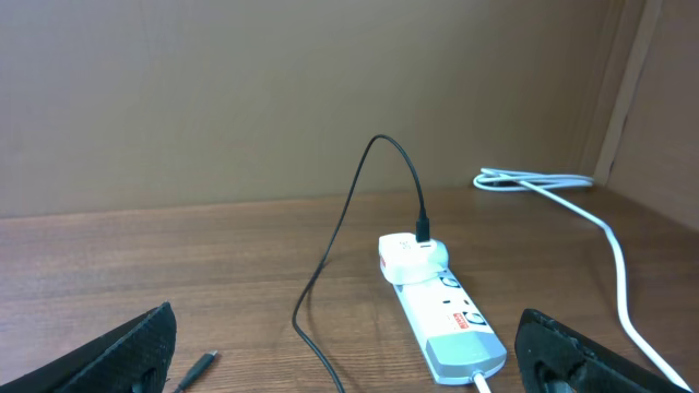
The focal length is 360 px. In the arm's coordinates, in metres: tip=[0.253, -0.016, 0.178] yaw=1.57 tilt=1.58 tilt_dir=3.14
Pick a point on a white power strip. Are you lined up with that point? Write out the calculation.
White power strip: at (448, 318)
Going straight down, the gripper lands: below the picture
Offset right in the picture ~ 0.089 m
Offset up in the picture ~ 0.176 m
Picture right, in the arm's axes = (cos(yaw), sin(yaw)) = (cos(1.57), sin(1.57)) = (0.001, 1.000)
Picture up, in the arm's axes = (-sin(yaw), cos(yaw)) = (-1.000, 0.001)
Move = offset right * picture right + offset up * picture up = 0.089 * (0.001, 1.000) + 0.176 * (-1.000, 0.001) = (-0.176, 0.089) m
New position = tip + move = (0.253, -0.016) + (-0.176, 0.089) = (0.077, 0.073) m
Length of the move = sqrt((-0.176)**2 + 0.089**2) = 0.197 m
Lined up (within 0.02 m)? 0.197 >= 0.02, so no
